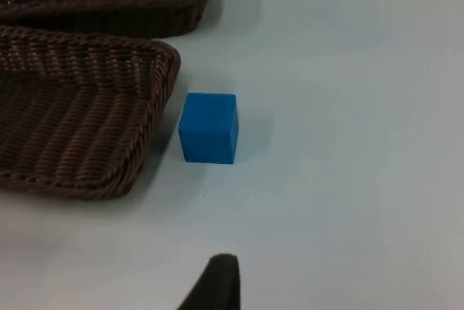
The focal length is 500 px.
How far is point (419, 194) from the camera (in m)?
0.462
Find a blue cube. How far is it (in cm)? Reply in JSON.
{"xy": [208, 128], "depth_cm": 46.0}
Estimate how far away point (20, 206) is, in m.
0.474
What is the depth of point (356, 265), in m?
0.420
